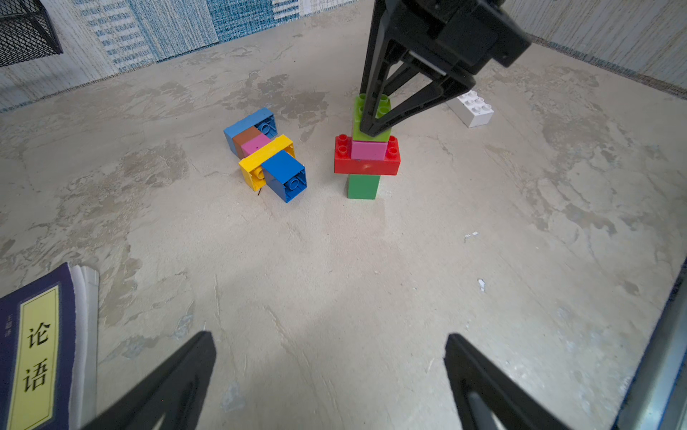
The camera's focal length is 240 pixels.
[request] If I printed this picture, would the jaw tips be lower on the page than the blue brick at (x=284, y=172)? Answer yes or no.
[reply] yes
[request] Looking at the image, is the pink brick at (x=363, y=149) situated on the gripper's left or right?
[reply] right
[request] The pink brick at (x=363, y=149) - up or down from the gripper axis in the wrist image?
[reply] up
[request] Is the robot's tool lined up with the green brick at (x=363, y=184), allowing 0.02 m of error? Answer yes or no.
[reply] no
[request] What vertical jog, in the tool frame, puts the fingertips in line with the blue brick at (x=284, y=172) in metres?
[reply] up 0.006 m
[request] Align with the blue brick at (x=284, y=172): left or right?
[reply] left
